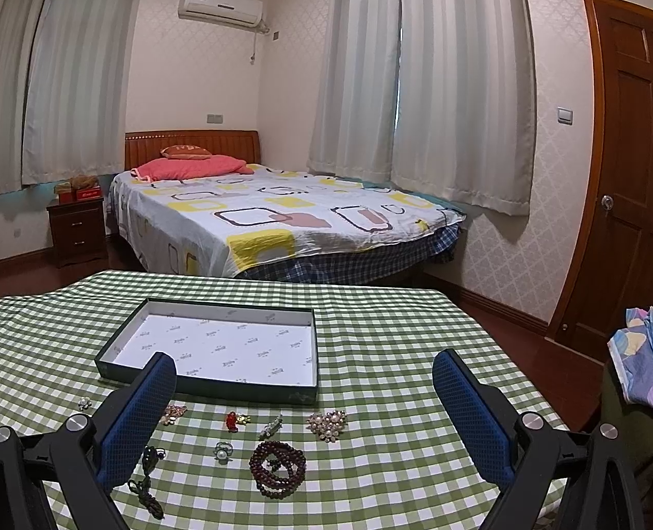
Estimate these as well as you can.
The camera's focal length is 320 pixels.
Can you tell me which is farther away, the spot at pixel x=230, y=10 or the shallow box at x=218, y=347?
The spot at pixel x=230, y=10
What distance is the spot at pixel x=393, y=12 from the camera at (metres)?
1.60 meters
Report the depth value at the spot at pixel x=556, y=384. (Unit: metres)
1.13 meters
Estimate depth: the spot at pixel x=281, y=433. (Unit: metres)
0.34 meters
